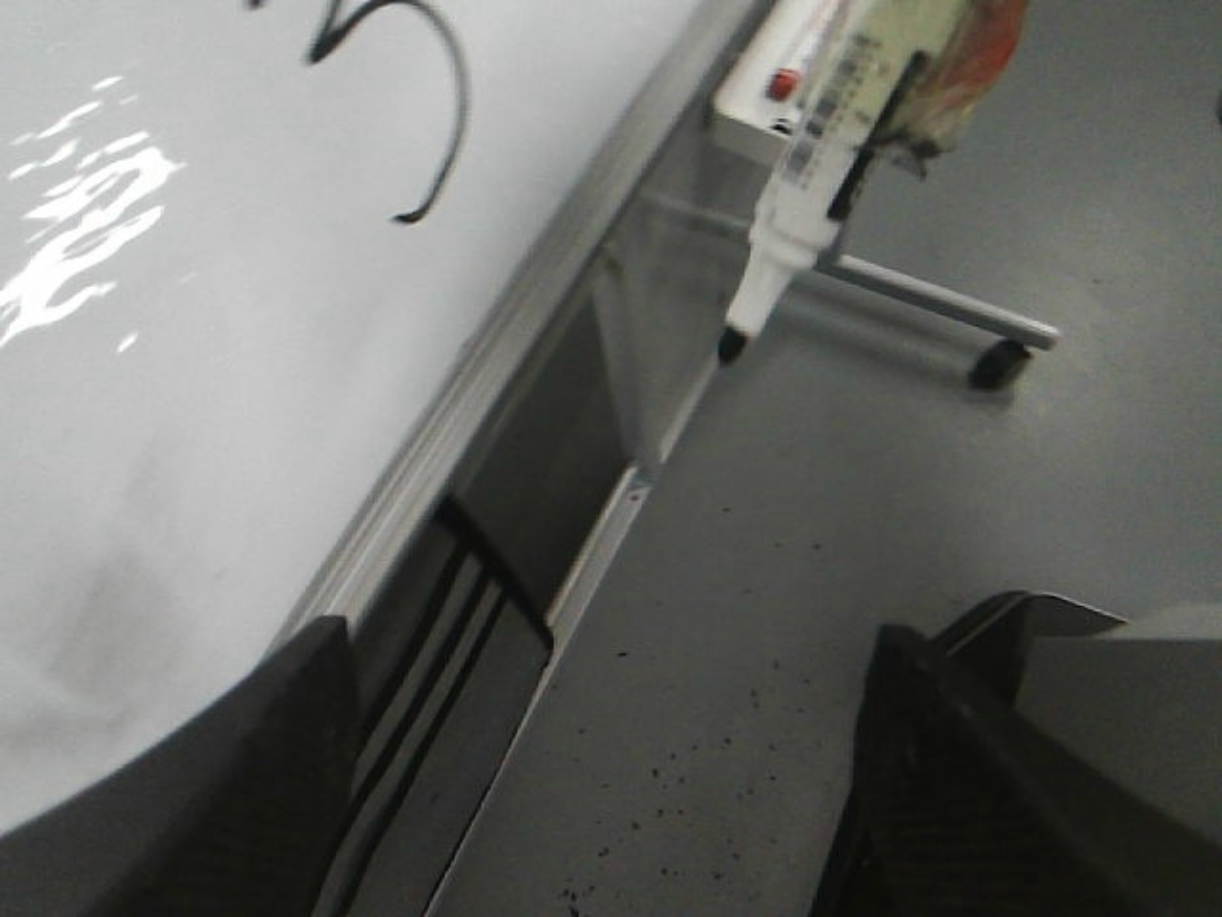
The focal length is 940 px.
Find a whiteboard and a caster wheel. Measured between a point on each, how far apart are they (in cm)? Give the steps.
Whiteboard: at (231, 335), depth ≈ 24.4 cm
Caster wheel: at (1007, 358), depth ≈ 113.5 cm
Difference across the image ≈ 57.4 cm
Depth difference = 113.5 - 24.4 = 89.1 cm
Distance = sqrt(difference across the image^2 + depth difference^2) = sqrt(57.4^2 + 89.1^2) = 106.0 cm
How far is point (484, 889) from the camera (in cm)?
98.2
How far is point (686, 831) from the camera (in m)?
0.99
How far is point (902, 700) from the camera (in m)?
0.10
